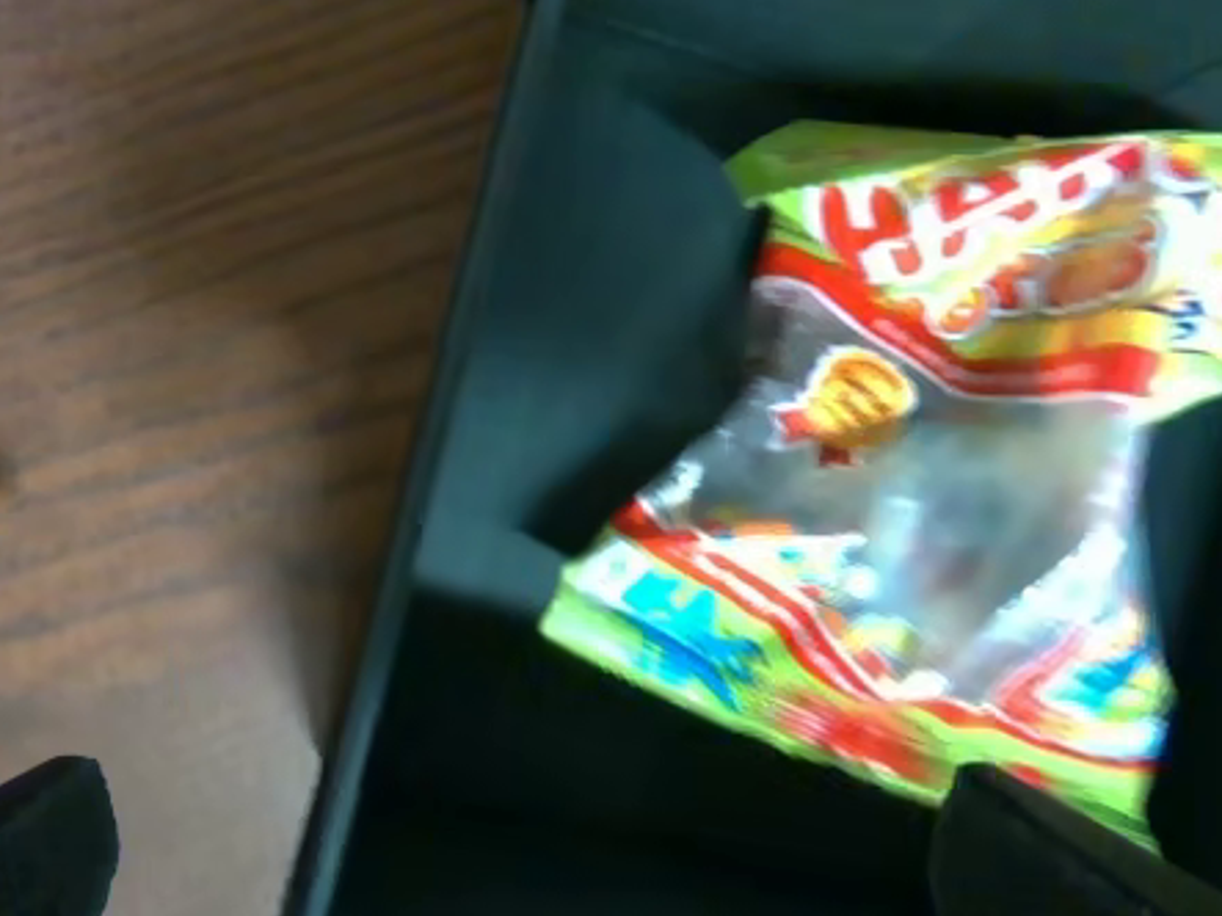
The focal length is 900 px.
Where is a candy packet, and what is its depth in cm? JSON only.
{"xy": [862, 586], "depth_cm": 18.6}
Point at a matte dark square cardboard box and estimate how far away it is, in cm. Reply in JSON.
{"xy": [569, 840], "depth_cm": 20.6}
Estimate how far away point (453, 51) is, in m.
0.197
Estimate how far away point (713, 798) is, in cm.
21.5
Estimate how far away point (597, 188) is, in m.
0.201
